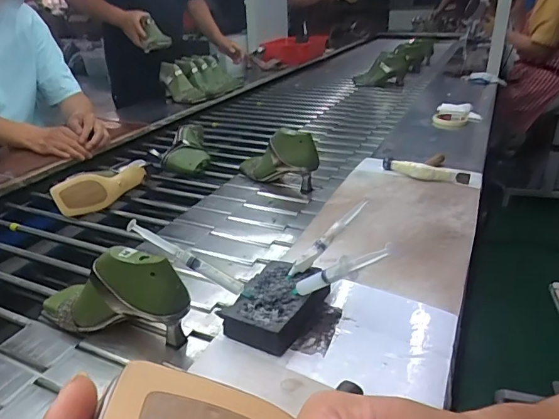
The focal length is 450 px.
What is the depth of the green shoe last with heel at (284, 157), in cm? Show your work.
Endpoints: (239, 168), (312, 188)
True size: about 17.2 cm
Apparent size = sqrt((312 - 239)^2 + (188 - 168)^2) = 76 px
Depth = focal length * true size / apparent size = 450 * 17.2 / 76 = 101.8 cm
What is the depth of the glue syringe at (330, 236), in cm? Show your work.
Endpoints: (290, 276), (366, 200)
True size: about 13.8 cm
Apparent size = sqrt((366 - 290)^2 + (276 - 200)^2) = 107 px
Depth = focal length * true size / apparent size = 450 * 13.8 / 107 = 58.0 cm
